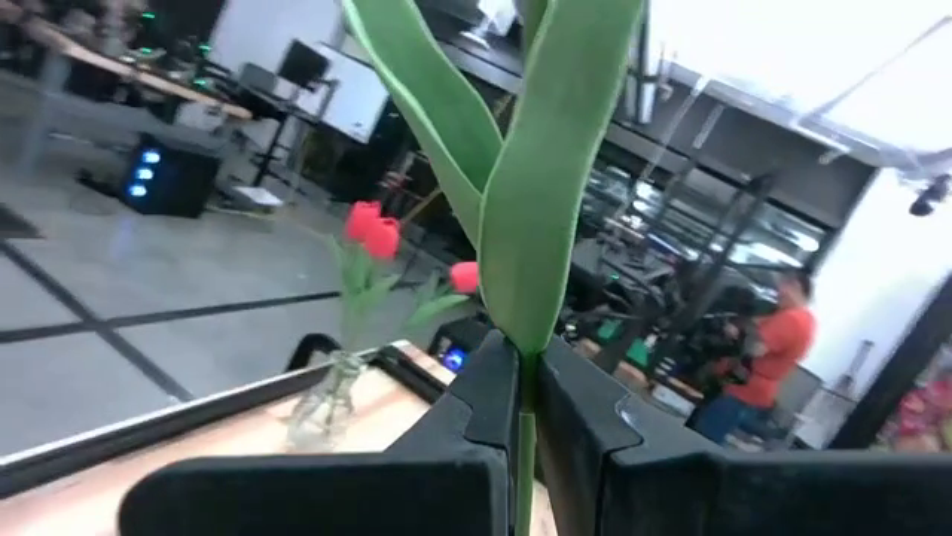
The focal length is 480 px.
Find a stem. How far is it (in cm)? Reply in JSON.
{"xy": [530, 359], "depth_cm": 9.2}
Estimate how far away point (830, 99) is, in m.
4.212
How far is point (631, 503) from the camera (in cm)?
5.1
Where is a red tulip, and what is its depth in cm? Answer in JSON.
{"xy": [365, 210], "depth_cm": 53.9}
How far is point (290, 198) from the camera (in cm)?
519.7
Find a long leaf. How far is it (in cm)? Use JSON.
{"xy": [551, 170], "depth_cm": 9.0}
